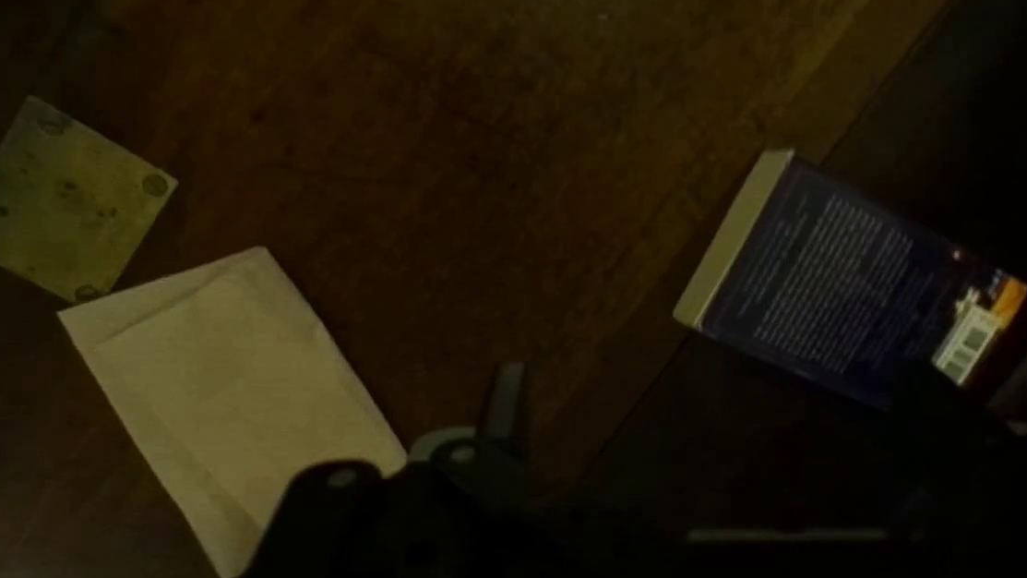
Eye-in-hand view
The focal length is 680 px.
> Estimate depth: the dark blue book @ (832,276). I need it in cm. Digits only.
35.8
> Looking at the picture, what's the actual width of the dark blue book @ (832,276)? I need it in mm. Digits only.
100
